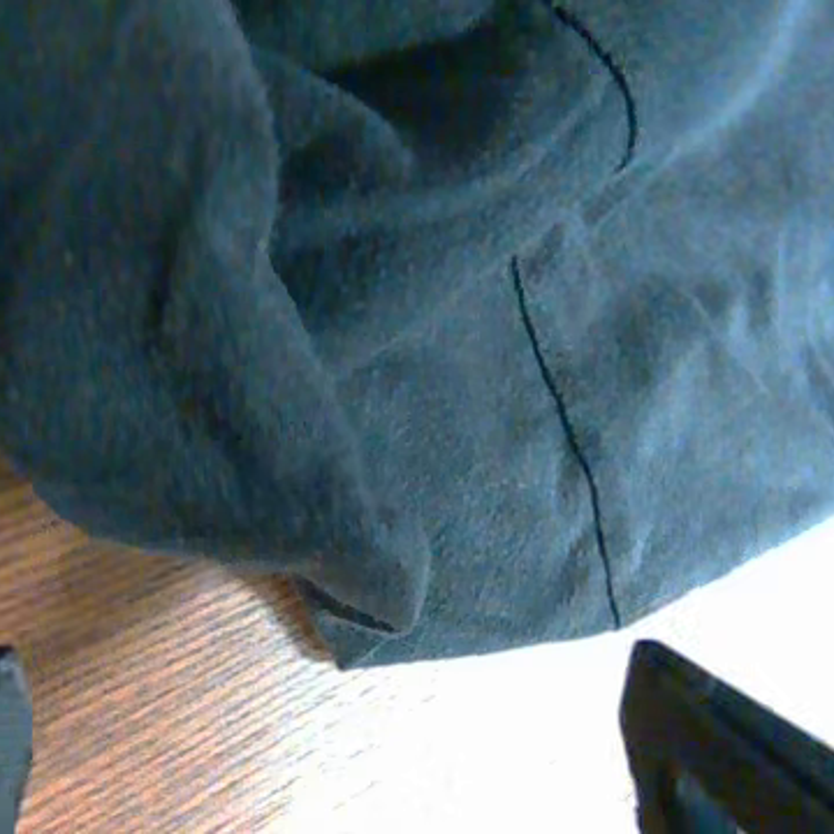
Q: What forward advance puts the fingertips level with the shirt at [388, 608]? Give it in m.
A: 0.012 m
